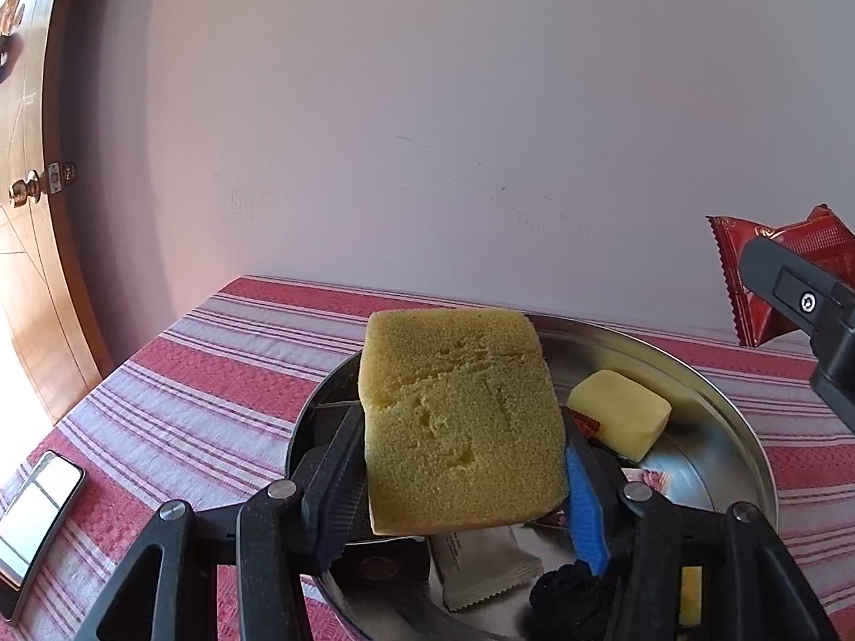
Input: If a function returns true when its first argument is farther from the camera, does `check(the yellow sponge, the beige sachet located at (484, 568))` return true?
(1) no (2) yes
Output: 1
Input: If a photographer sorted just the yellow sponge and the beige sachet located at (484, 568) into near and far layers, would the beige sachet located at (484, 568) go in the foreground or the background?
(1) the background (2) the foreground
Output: 1
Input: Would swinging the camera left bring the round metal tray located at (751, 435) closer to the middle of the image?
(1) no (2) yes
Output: 1
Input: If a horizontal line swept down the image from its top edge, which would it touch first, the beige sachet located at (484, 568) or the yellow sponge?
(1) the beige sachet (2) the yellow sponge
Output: 2
